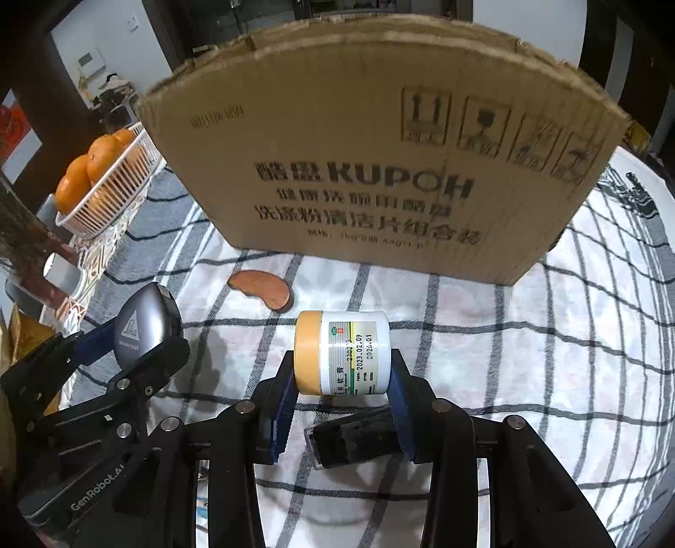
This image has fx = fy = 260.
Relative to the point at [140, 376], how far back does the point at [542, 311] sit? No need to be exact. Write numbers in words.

seven centimetres

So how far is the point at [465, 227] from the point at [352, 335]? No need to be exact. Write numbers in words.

eight centimetres

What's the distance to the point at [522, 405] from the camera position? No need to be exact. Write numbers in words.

thirteen centimetres

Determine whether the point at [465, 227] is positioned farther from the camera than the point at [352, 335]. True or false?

true

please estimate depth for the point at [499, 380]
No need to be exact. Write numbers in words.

fourteen centimetres

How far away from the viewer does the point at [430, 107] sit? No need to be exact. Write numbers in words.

seven centimetres

